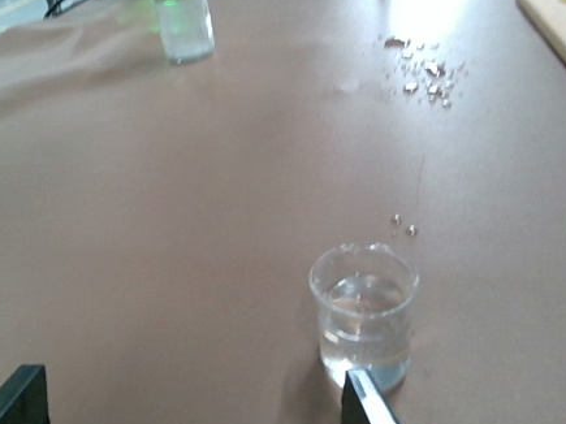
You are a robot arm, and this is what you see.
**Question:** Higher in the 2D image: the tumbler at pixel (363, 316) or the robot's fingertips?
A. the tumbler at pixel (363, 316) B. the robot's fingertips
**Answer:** A

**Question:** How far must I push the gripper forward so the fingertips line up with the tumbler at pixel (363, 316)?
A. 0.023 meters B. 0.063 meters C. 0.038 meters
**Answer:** B

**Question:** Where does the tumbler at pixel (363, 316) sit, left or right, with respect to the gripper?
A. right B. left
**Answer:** A

